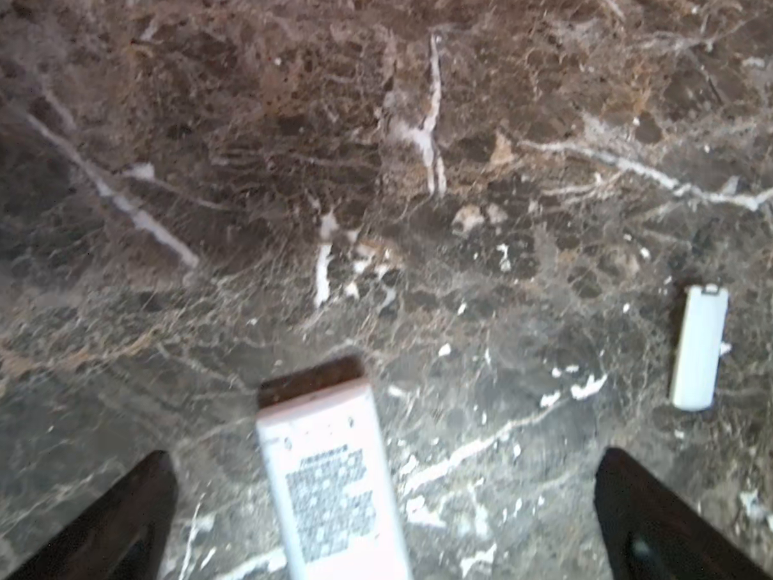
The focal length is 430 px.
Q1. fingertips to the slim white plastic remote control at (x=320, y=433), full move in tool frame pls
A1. Left: 0.9 inches, down: 2.5 inches, forward: 2.4 inches.

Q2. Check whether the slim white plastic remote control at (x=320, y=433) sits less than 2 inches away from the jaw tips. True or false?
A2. False.

